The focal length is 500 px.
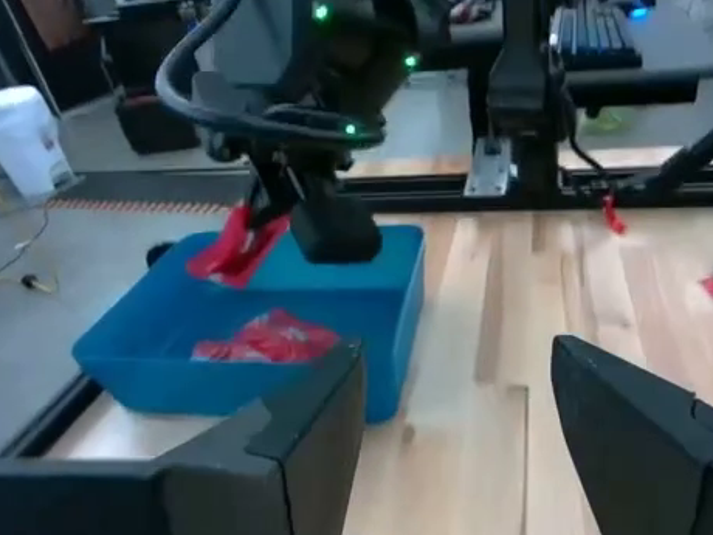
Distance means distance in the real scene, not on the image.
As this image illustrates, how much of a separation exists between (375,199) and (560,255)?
247 millimetres

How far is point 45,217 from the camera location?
330.9 centimetres

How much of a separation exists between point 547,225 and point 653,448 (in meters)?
0.517

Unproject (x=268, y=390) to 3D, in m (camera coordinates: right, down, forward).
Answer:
(-0.061, 0.087, 0.366)

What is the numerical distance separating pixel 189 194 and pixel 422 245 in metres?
2.995

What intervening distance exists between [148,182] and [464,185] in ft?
10.821

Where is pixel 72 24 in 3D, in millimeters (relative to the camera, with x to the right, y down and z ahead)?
(-2666, -2303, 5055)

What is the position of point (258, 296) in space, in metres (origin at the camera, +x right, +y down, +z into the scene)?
(-0.100, 0.031, 0.538)

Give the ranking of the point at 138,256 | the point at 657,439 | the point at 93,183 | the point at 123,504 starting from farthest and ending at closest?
the point at 93,183 > the point at 138,256 > the point at 657,439 > the point at 123,504

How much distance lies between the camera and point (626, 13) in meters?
1.084

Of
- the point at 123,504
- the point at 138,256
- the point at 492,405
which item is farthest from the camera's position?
the point at 138,256

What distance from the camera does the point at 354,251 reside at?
0.334 metres

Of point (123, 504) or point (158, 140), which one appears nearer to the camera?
point (123, 504)

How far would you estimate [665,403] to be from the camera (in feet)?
0.223

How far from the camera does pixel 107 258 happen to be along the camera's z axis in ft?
8.771

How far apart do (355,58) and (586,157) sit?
400 millimetres

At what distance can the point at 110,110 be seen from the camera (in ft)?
17.786

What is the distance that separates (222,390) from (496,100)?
0.389 metres

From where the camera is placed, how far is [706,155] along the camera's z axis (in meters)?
0.489

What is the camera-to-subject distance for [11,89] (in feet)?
12.258

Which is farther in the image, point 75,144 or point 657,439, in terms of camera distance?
point 75,144

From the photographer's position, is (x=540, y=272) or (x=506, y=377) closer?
(x=506, y=377)

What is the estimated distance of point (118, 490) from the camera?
3.7 cm
